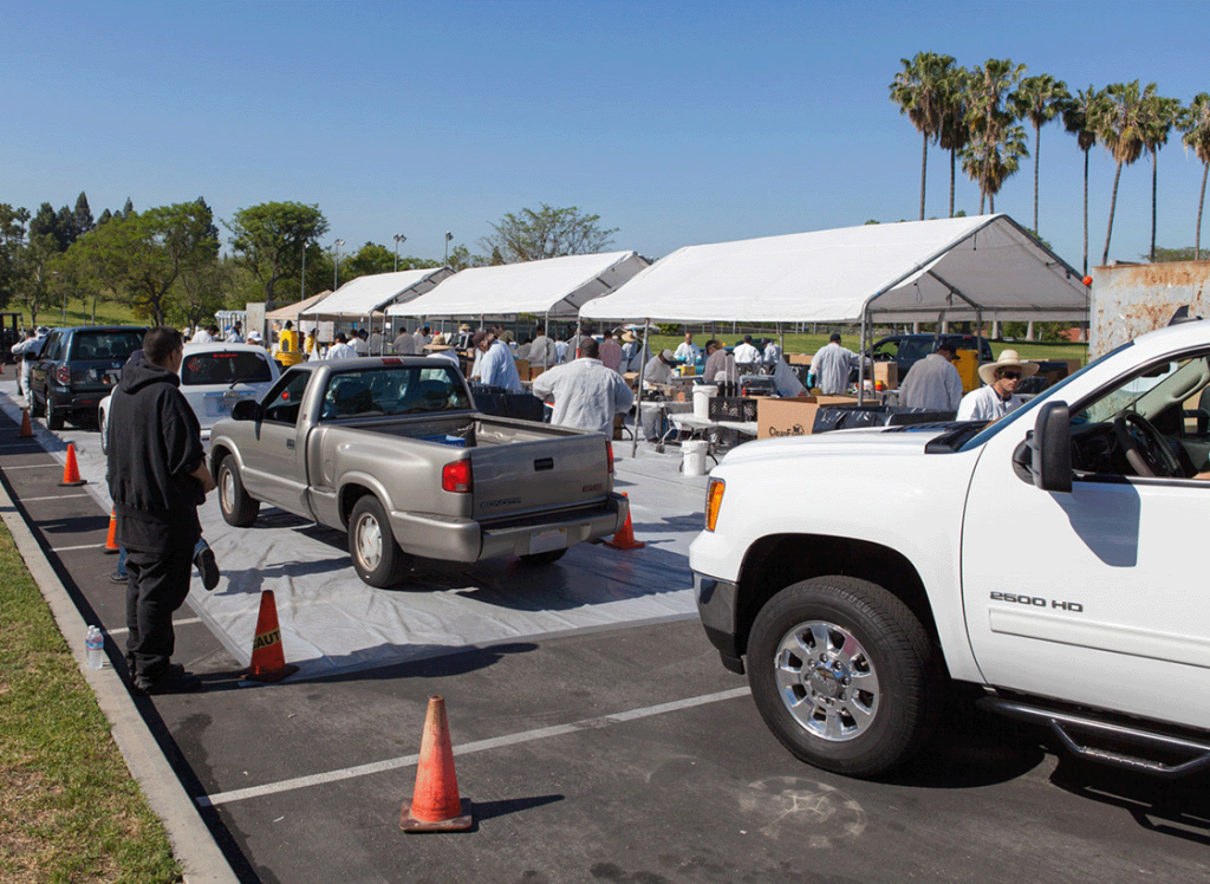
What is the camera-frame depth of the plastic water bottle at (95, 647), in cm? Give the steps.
Edges: (94, 625), (96, 670)
Actual size across the line of sight ≈ 23.9 cm
Apparent size = √((96 - 94)² + (670 - 625)²) = 45 px
Focal length ≈ 980 px
Depth = focal length × actual size / apparent size = 980 × 23.9 / 45 = 520.5 cm
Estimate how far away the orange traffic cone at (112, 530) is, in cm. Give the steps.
Edges: (115, 512), (108, 553)
Actual size across the line of sight ≈ 34.6 cm
Apparent size = √((115 - 108)² + (553 - 512)²) = 42 px
Depth = focal length × actual size / apparent size = 980 × 34.6 / 42 = 807.3 cm
